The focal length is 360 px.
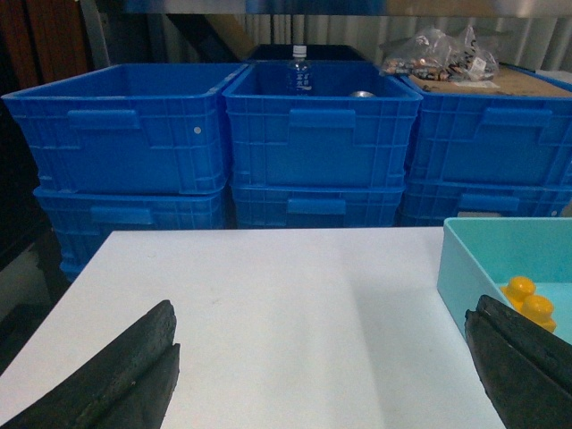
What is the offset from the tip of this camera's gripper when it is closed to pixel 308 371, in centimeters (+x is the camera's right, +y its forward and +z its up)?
(0.6, 26.9, -13.0)

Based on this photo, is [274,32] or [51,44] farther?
[274,32]

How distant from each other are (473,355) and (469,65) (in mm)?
844

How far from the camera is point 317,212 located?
25.39 inches

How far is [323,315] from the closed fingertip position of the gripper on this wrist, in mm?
353

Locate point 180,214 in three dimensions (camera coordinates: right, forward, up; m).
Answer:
(-0.191, 0.608, 0.014)

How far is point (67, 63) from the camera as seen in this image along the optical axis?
80.8 cm

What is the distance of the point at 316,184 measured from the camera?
63.7 centimetres

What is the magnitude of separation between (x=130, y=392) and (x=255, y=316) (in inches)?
14.58

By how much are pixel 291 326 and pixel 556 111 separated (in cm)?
56.0

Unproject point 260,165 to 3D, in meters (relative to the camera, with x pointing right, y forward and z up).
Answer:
(-0.058, 0.621, 0.098)

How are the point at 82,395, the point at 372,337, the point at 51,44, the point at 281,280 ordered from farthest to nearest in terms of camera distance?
the point at 51,44, the point at 281,280, the point at 372,337, the point at 82,395

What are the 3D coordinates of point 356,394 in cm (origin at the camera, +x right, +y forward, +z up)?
(5.9, 34.7, -16.6)

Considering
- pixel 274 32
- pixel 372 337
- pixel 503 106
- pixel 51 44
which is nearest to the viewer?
pixel 372 337

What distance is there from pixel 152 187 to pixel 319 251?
292 millimetres

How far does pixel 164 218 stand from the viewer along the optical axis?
0.610 meters

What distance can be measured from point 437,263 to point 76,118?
57.1 centimetres

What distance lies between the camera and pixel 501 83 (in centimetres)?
77.0

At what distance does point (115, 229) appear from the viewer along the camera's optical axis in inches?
24.60

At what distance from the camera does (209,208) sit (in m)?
0.606

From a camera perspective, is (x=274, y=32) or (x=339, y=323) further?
(x=274, y=32)

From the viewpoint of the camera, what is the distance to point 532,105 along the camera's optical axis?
1.942 ft

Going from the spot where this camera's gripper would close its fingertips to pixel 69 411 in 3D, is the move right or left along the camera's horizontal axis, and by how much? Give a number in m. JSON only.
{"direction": "left", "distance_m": 0.048}

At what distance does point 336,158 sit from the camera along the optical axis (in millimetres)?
612

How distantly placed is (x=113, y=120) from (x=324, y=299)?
39.7 cm

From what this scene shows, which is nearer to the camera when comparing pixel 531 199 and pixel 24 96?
pixel 24 96

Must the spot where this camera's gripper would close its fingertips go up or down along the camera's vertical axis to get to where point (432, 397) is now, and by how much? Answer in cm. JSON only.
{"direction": "down", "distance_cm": 14.5}
